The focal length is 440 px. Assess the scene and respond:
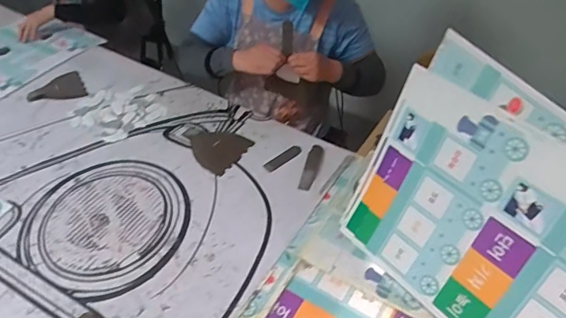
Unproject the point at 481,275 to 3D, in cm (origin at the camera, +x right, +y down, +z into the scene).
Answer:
(35.7, 20.9, 79.1)

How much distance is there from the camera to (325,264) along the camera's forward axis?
943 millimetres

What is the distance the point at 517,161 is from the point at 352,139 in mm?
991

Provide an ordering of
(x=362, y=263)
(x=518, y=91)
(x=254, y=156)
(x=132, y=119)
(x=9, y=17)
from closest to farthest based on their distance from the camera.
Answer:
(x=518, y=91), (x=362, y=263), (x=254, y=156), (x=132, y=119), (x=9, y=17)

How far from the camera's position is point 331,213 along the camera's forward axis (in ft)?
3.38

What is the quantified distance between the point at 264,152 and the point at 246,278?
0.37m

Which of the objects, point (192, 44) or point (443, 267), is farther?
point (192, 44)

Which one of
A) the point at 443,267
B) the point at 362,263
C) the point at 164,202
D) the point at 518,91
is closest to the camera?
the point at 518,91

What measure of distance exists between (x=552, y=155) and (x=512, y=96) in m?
0.11

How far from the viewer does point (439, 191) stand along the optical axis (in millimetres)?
842

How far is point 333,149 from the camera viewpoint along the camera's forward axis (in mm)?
1196

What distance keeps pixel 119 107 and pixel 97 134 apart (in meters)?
0.11

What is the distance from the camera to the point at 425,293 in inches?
34.49

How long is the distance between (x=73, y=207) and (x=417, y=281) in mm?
808

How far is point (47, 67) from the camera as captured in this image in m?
1.51

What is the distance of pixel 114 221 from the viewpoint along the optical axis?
40.62 inches

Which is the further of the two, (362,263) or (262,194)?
(262,194)

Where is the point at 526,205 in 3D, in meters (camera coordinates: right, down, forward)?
(0.405, 0.077, 0.733)

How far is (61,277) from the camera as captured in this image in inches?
36.96

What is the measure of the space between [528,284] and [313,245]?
41.7 centimetres

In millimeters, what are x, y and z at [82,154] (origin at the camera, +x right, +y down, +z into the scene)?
(-549, -12, 1209)

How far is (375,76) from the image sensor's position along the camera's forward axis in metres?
1.38
